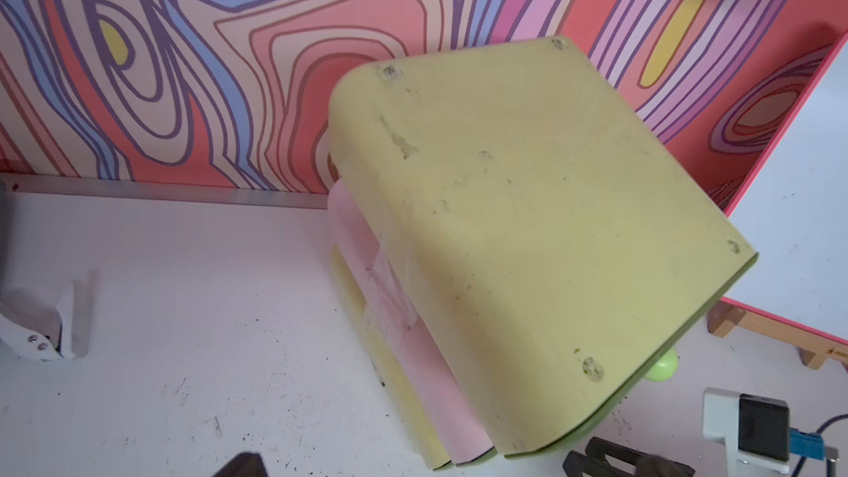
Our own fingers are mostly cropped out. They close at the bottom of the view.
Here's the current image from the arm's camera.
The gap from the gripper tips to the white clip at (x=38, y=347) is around 35.3 cm.
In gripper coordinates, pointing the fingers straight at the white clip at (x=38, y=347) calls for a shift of 30.7 cm to the left and 8.1 cm down.
